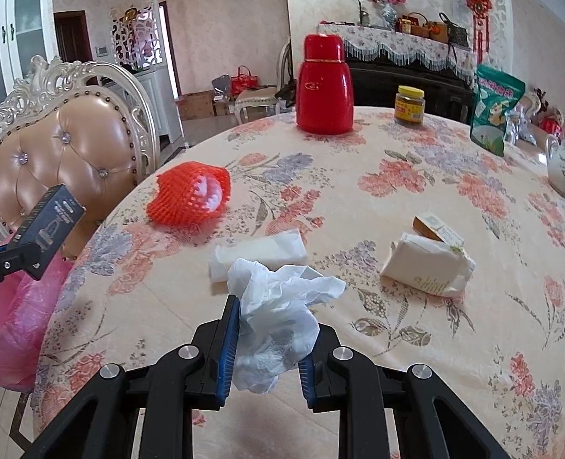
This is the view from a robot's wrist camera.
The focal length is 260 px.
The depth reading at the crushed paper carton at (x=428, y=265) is 212 millimetres.
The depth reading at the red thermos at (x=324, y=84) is 492 millimetres.
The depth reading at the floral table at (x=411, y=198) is 356 millimetres.
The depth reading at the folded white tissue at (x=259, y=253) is 245 millimetres.
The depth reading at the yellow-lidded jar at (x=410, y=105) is 594 millimetres.
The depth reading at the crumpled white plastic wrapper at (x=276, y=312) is 93 millimetres.
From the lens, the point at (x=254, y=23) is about 2868 millimetres away.
